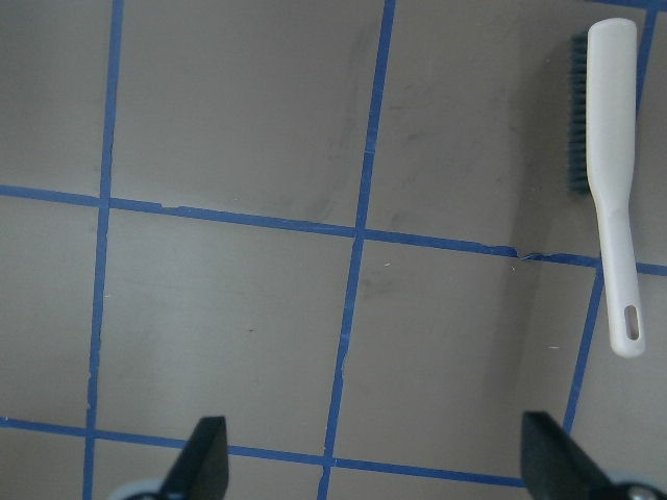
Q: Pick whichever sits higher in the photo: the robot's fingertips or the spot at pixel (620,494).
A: The robot's fingertips
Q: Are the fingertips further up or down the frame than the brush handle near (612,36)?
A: Down
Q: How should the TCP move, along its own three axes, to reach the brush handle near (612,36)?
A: Right by 21.0 cm / up by 20.8 cm / forward by 24.4 cm
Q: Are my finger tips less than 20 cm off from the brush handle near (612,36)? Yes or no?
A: No
